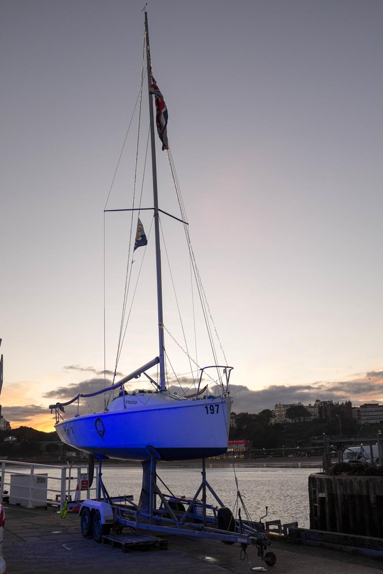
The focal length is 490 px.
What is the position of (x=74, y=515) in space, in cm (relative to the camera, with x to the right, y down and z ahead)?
(-427, 836, 1783)

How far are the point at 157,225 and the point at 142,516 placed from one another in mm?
9897

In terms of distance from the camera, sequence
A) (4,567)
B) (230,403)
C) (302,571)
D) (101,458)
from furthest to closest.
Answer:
(101,458)
(230,403)
(302,571)
(4,567)

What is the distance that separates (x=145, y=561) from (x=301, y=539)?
22.8 feet

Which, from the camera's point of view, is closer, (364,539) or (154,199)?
(364,539)

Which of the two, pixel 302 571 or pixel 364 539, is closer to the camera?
pixel 302 571

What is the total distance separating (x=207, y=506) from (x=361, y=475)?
23.2 feet

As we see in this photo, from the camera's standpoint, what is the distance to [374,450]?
61.5m

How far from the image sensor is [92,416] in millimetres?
17484

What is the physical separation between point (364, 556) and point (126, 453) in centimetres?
764

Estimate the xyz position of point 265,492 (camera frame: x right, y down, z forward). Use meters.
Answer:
(9.59, 26.66, 63.38)

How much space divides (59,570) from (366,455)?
37.5 meters

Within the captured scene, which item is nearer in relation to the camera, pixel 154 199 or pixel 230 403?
pixel 230 403

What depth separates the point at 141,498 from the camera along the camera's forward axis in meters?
15.6

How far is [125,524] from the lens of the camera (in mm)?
13742

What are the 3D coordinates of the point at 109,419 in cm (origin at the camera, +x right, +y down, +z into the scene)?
(-271, 439, 1622)

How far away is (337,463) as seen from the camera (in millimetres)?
20297

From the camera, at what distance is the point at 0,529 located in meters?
7.54

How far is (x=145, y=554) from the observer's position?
11.9 m

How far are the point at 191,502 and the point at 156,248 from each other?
346 inches

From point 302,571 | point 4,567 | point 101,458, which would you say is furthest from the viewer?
point 101,458

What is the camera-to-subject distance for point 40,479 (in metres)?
20.5

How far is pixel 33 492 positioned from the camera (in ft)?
65.9
